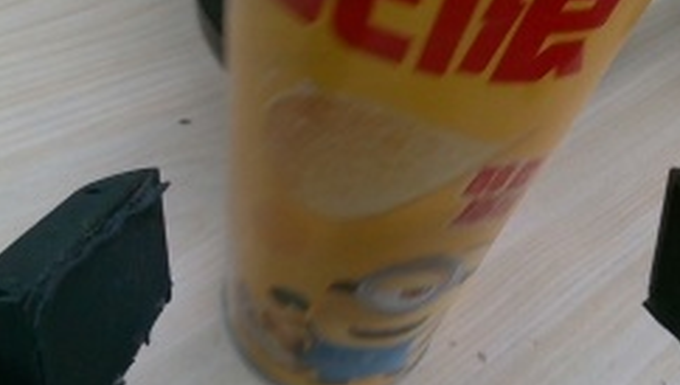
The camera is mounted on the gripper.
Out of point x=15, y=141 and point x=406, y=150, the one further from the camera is point x=15, y=141.
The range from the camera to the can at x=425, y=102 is 8.8cm.
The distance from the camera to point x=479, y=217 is 11.4cm.
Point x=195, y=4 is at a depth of 27.7cm.
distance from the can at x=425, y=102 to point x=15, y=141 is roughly 18.4cm
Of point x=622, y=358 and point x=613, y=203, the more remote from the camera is point x=613, y=203.
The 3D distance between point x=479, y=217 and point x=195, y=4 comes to 20.8cm.
